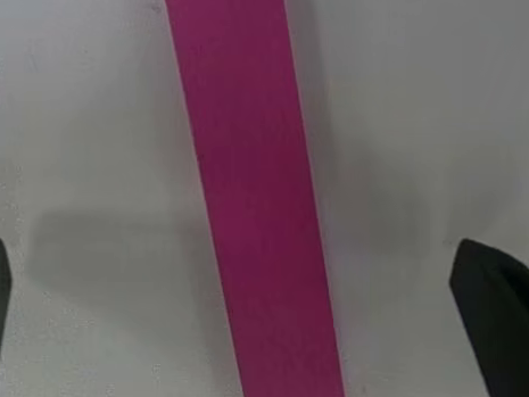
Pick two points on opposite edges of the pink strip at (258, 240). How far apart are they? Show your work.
Physical size ~ 1.8 cm
Endpoints: (215, 247), (318, 231)
Size in the image = sqrt((318 - 215)**2 + (247 - 231)**2) = 104 px
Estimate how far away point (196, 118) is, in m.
0.12
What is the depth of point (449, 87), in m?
0.12
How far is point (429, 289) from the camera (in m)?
0.13
